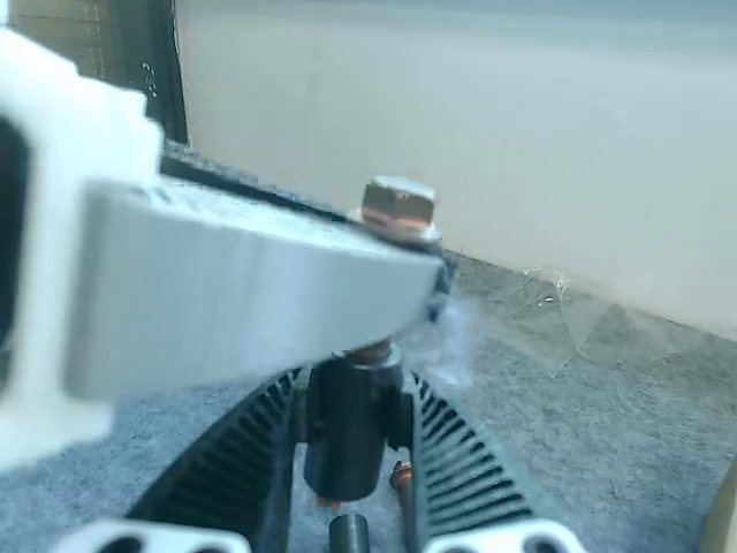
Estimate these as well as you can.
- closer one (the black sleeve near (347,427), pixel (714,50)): the black sleeve near (347,427)
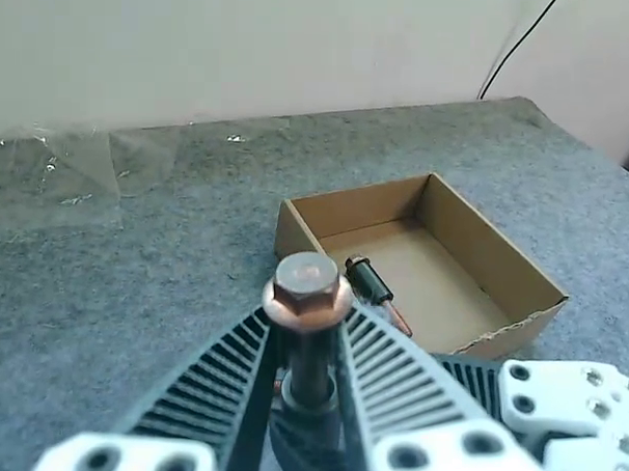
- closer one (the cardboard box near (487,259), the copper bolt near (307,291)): the copper bolt
